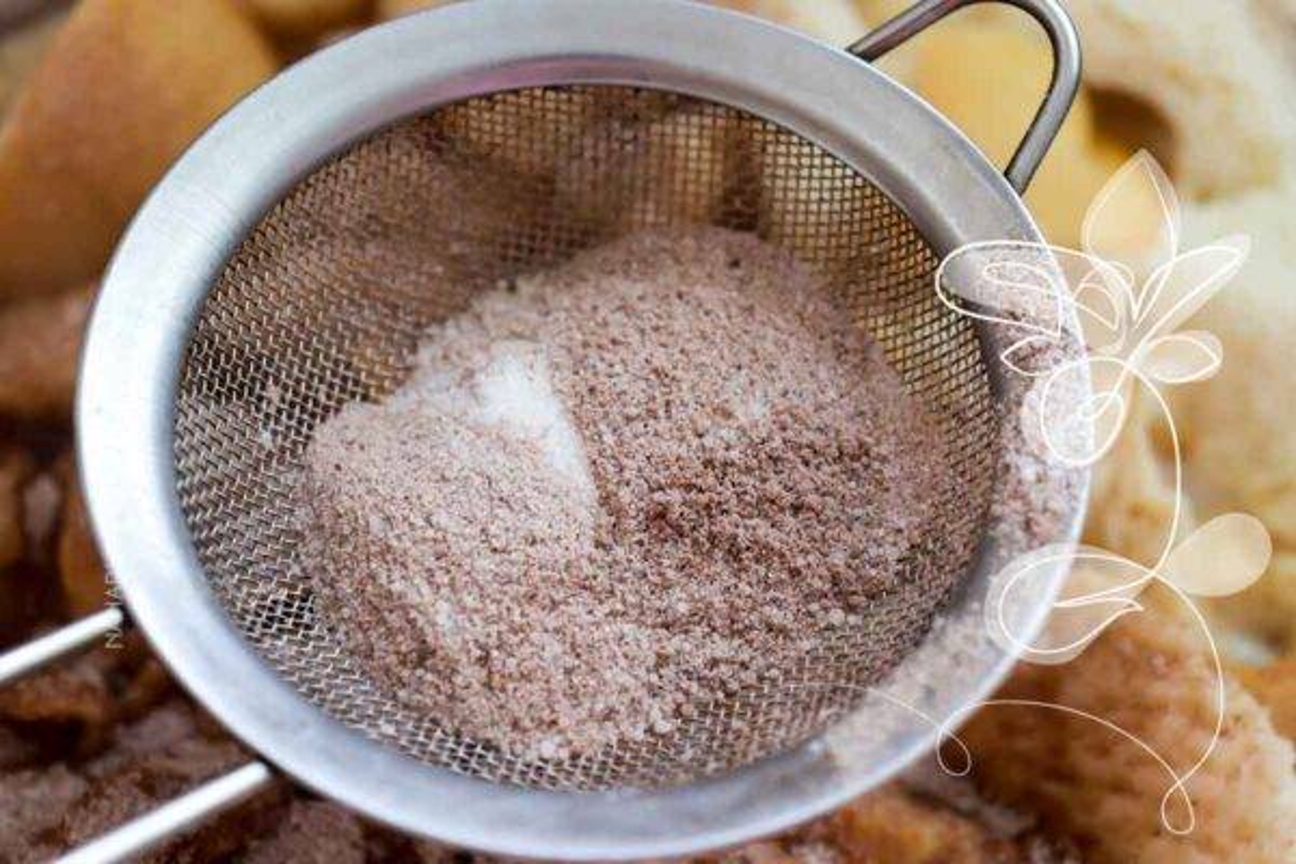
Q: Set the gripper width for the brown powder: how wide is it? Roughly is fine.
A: 6 centimetres
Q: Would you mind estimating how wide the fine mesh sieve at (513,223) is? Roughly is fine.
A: 8 centimetres
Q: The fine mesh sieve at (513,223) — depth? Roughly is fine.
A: 22 centimetres
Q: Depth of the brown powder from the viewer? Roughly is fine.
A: 19 centimetres
